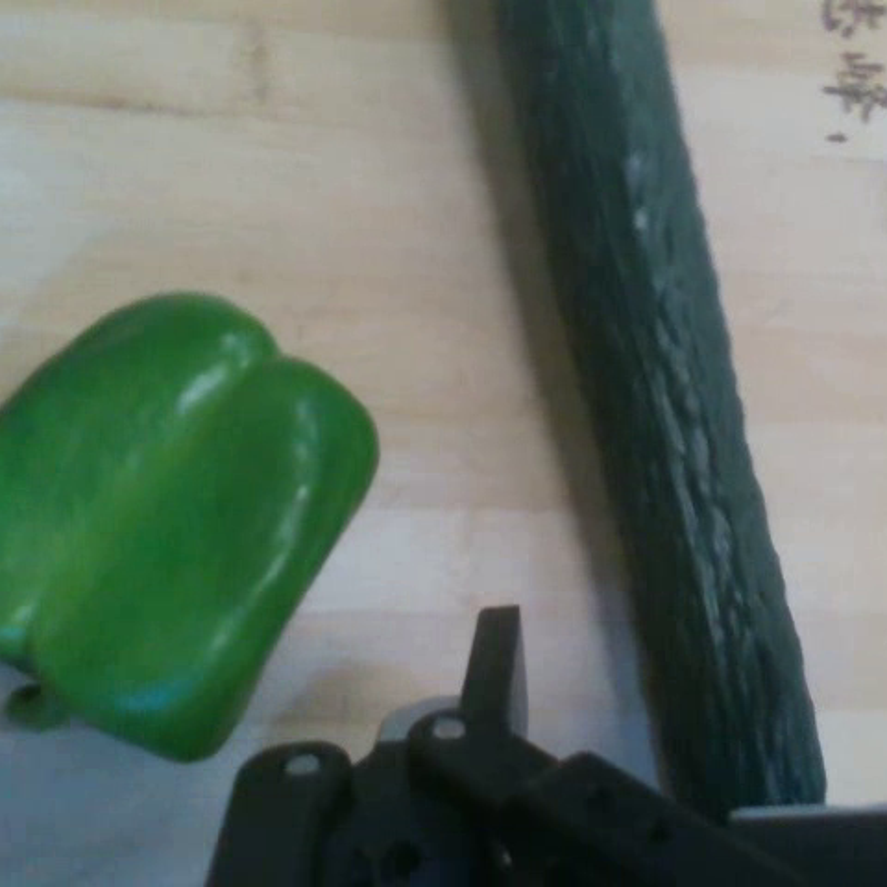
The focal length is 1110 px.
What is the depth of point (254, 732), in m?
0.243
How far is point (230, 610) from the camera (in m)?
0.191
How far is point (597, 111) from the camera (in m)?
0.247
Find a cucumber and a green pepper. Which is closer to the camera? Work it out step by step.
Cucumber: at (679, 409), depth ~ 24.2 cm
Green pepper: at (161, 538), depth ~ 19.2 cm
Compare the depths: 19.2 < 24.2
Closer: green pepper
